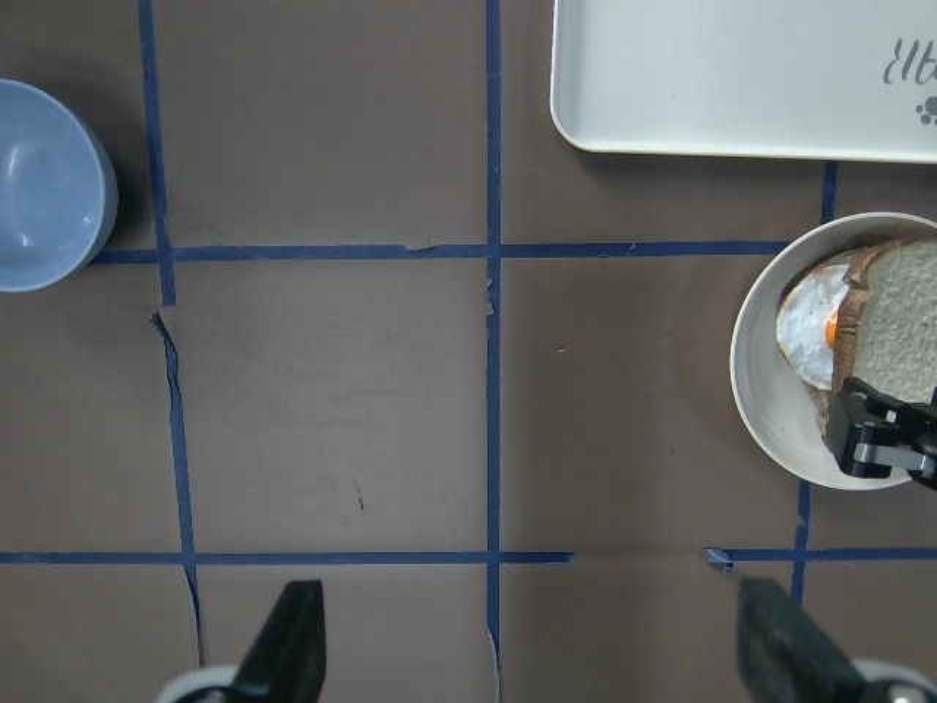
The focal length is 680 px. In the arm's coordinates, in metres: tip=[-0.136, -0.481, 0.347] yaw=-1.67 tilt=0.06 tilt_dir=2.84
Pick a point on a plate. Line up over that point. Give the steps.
Plate: pixel (762, 397)
Going straight down, the gripper lands at: (494, 355)
Error right in the picture ≈ 0.198 m
Error up in the picture ≈ -0.032 m
Picture right, in the arm's axes = (cos(yaw), sin(yaw)) = (cos(-1.67), sin(-1.67)) = (-0.099, -0.995)
Picture up, in the arm's axes = (-sin(yaw), cos(yaw)) = (0.995, -0.099)
Move = error right × picture right + error up × picture up = 0.198 × (-0.099, -0.995) + (-0.032) × (0.995, -0.099) = (-0.051, -0.194) m
Goal = tip + move = (-0.136, -0.481) + (-0.051, -0.194) = (-0.187, -0.675) m
Length of the move = √((-0.051)² + (-0.194)²) = 0.201 m
Lined up to begin with (within 0.02 m)? 0.201 ≥ 0.02, so no
